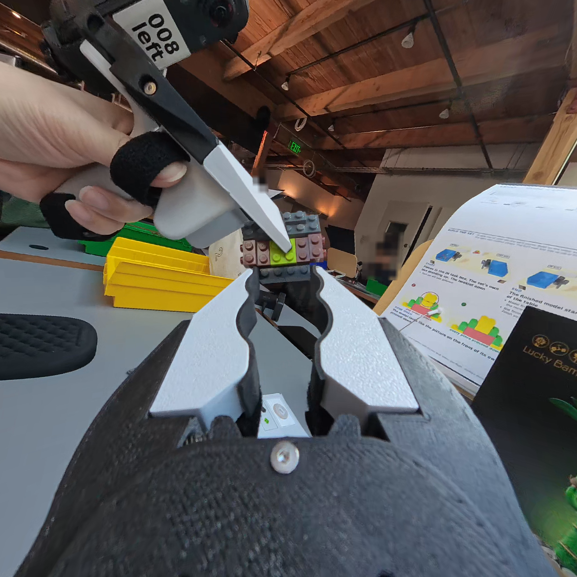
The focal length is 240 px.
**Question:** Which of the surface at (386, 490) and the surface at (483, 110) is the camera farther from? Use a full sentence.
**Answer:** As for the surface at (386, 490) and the surface at (483, 110), the farther away is the surface at (483, 110).

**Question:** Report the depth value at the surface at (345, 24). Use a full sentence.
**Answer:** The distance between the lens and the surface at (345, 24) is 2.81 m.

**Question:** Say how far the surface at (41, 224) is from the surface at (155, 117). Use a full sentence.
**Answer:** Between the surface at (41, 224) and the surface at (155, 117), the distance is 0.98 m.

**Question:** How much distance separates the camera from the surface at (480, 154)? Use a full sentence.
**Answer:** From the lens, the surface at (480, 154) is about 3.92 m away.

